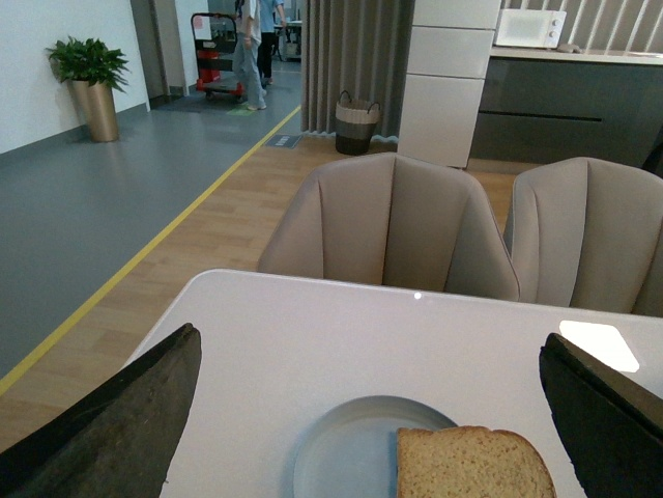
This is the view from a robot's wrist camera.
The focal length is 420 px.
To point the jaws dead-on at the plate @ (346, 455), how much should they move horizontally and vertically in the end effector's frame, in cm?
Right: 0.8 centimetres; down: 33.8 centimetres
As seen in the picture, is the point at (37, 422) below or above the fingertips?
Below
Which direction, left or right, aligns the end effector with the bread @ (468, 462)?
Right
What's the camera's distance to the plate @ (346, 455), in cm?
About 44.2 centimetres
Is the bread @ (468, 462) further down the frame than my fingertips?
Yes
